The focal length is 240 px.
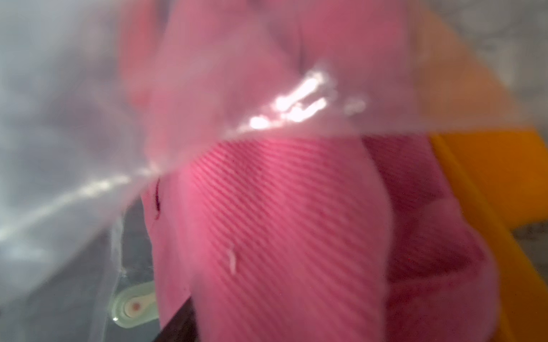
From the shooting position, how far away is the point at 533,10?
0.066 m

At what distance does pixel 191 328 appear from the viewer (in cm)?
7.4

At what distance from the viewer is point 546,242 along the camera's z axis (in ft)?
0.203

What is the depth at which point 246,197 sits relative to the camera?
0.198 ft

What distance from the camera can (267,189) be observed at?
60 mm
